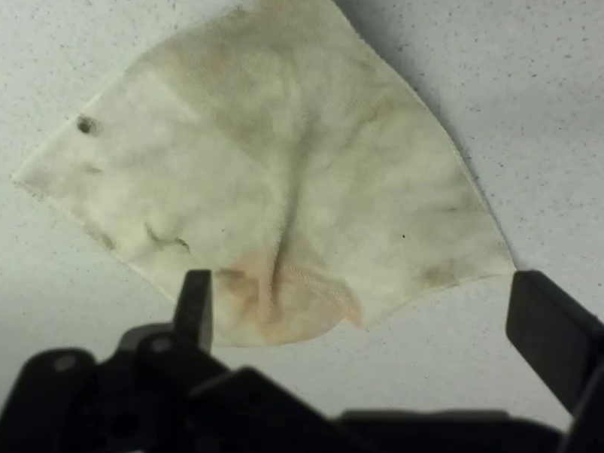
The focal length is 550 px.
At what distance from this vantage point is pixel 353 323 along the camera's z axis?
48.6 centimetres

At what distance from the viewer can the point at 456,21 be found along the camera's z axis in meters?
0.322

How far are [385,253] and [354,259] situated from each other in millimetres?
25

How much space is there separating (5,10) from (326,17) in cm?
20.4

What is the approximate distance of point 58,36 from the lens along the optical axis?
34.3 cm

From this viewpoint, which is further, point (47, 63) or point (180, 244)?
point (180, 244)

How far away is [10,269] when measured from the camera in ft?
1.586

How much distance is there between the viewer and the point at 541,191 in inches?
15.27

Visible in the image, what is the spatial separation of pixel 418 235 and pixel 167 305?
9.07 inches

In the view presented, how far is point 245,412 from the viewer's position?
0.290 ft

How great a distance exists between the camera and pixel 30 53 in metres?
0.351

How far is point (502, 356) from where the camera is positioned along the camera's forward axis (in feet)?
1.606

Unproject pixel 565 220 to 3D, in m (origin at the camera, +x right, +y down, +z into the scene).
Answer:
(0.181, -0.004, 0.401)

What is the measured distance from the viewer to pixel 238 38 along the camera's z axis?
0.332m

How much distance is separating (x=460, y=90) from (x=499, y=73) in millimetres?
23

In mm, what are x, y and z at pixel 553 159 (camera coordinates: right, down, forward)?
(161, -43, 372)

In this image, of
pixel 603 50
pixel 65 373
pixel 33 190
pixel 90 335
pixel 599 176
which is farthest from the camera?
pixel 90 335

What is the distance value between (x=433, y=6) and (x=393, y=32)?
2.5 cm

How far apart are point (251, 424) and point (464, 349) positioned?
0.437 metres

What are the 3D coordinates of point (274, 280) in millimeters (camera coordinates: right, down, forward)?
(-24, 45, 459)

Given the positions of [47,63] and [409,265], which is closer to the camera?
[47,63]

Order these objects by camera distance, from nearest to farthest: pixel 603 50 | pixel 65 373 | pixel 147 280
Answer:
pixel 65 373, pixel 603 50, pixel 147 280

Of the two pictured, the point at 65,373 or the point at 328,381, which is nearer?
the point at 65,373
